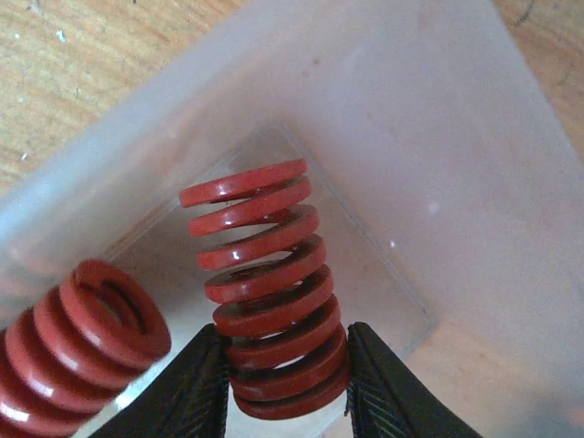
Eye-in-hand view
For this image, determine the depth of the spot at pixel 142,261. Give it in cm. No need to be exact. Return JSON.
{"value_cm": 10}

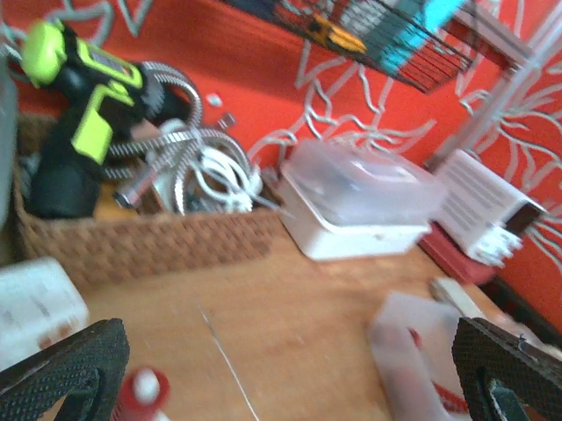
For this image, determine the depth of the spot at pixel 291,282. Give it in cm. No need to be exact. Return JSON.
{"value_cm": 45}

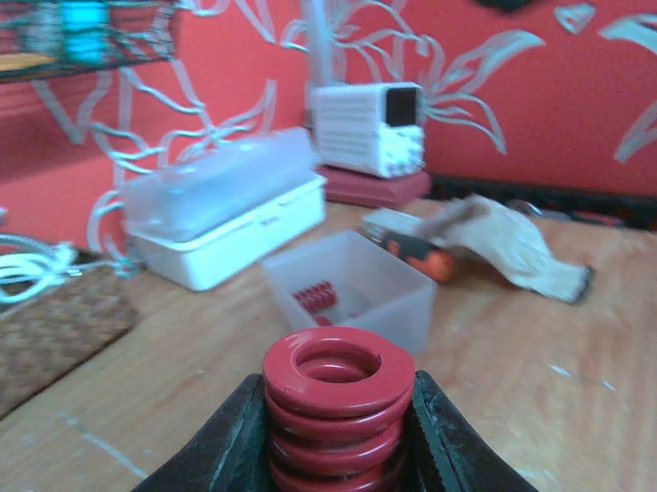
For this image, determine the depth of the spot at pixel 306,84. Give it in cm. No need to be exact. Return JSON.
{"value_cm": 80}

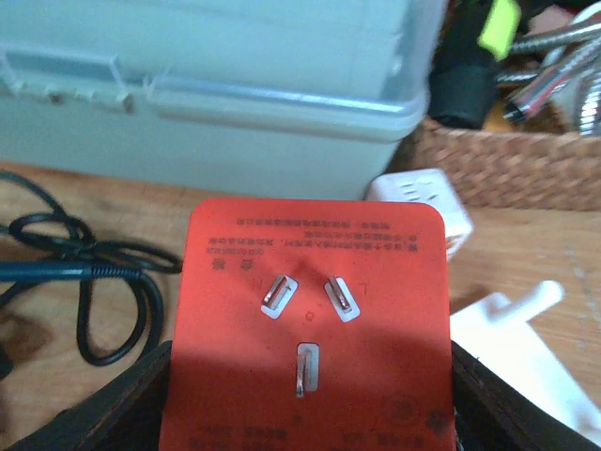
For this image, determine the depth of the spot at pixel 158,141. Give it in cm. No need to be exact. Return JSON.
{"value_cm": 26}

